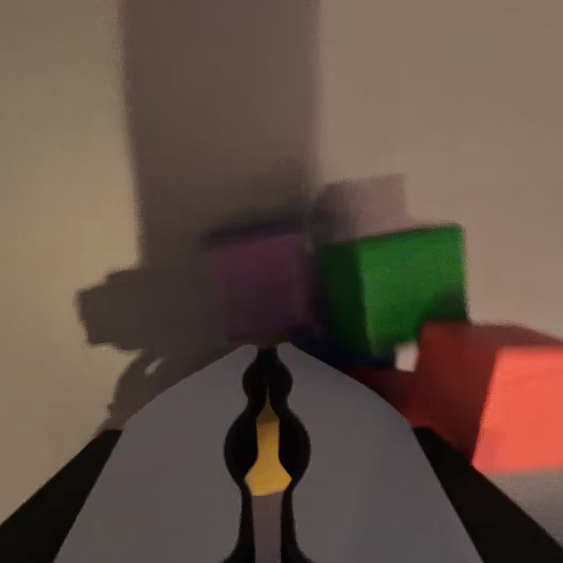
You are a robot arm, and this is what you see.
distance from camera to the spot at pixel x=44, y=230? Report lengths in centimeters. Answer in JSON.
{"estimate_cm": 13.7}
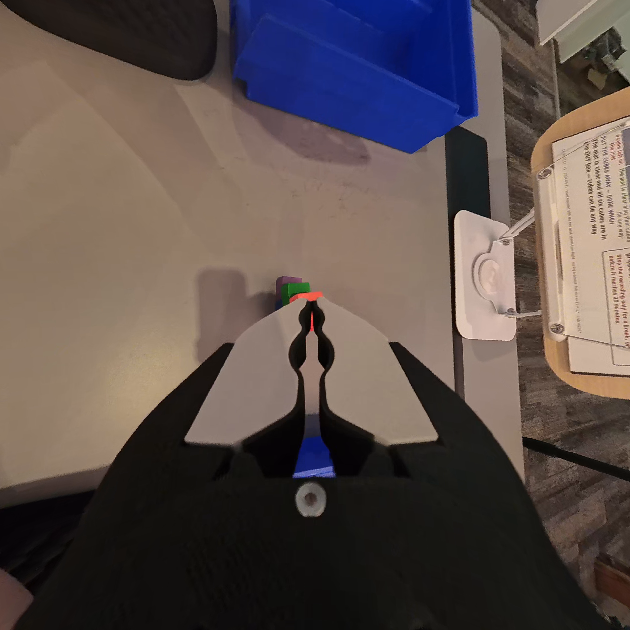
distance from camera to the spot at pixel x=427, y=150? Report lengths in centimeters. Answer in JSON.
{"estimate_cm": 44.4}
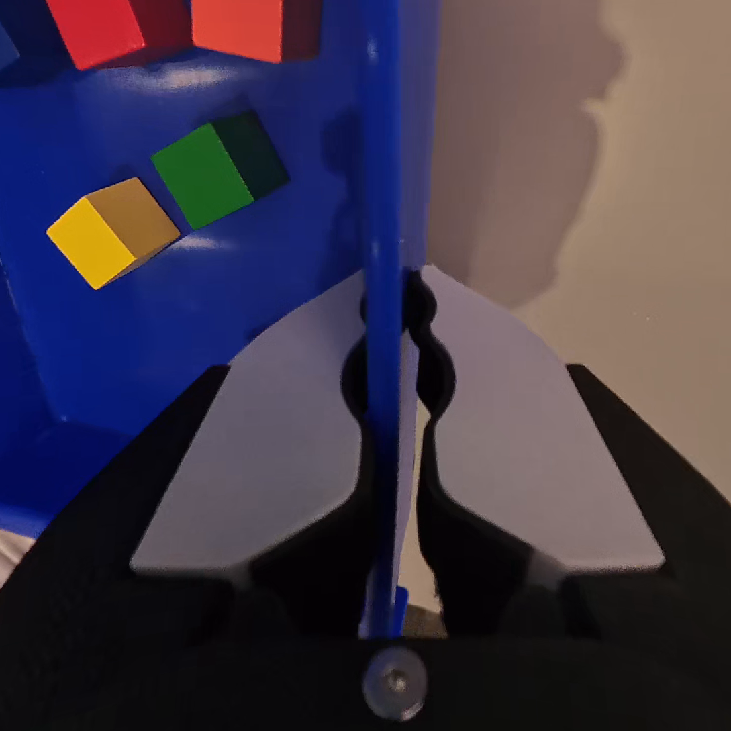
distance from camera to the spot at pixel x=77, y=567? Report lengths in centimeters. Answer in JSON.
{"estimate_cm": 7.0}
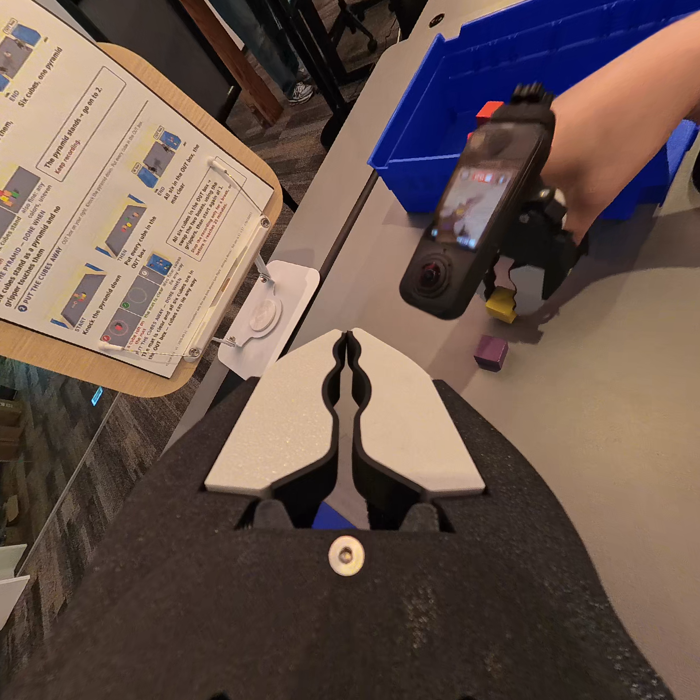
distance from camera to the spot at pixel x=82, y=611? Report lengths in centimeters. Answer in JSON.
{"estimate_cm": 4.6}
